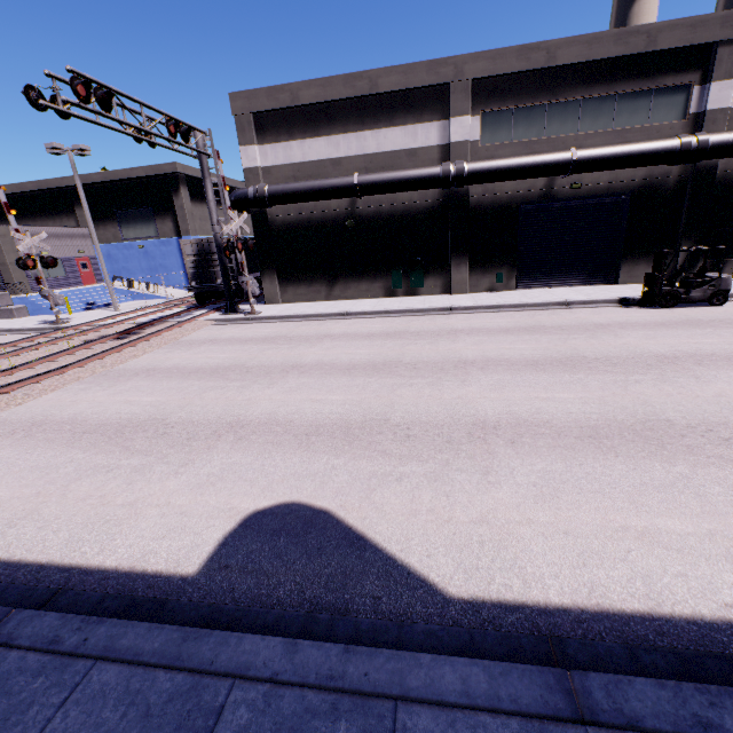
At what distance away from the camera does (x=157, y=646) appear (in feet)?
10.2

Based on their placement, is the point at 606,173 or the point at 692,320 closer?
the point at 692,320

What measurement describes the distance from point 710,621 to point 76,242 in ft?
142

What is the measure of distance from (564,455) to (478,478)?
153 cm

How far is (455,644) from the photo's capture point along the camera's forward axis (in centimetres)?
315

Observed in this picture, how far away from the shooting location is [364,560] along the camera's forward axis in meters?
4.14

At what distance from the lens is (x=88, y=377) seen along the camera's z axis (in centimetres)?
1177

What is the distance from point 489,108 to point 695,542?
65.0 ft

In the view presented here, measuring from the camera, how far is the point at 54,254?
3075 centimetres

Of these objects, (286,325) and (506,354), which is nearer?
(506,354)

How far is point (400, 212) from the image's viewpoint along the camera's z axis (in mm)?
19672

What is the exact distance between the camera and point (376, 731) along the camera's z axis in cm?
248

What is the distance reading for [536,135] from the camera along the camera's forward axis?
17719 mm

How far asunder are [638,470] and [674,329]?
362 inches

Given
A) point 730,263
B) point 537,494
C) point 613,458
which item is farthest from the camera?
point 730,263

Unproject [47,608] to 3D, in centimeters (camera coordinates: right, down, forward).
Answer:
(-330, 251, 379)

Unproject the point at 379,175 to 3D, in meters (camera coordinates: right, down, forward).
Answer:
(0.65, -9.35, 17.97)

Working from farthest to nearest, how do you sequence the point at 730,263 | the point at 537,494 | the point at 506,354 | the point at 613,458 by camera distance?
the point at 730,263 → the point at 506,354 → the point at 613,458 → the point at 537,494

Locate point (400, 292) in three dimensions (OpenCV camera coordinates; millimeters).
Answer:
(1942, -4245, 21062)

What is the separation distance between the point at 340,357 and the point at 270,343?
12.9 ft

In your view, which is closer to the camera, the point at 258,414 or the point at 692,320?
the point at 258,414

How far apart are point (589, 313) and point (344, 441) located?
507 inches

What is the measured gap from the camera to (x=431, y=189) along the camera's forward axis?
1908 centimetres
